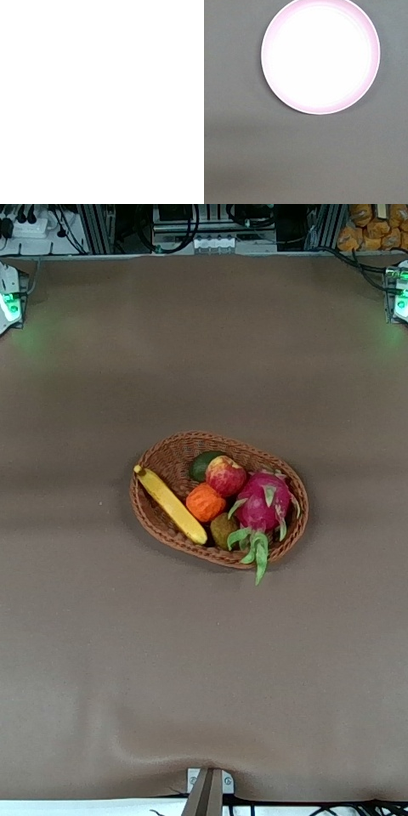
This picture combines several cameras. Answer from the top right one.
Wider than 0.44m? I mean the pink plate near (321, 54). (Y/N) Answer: N
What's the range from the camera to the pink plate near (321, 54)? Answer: 0.583m
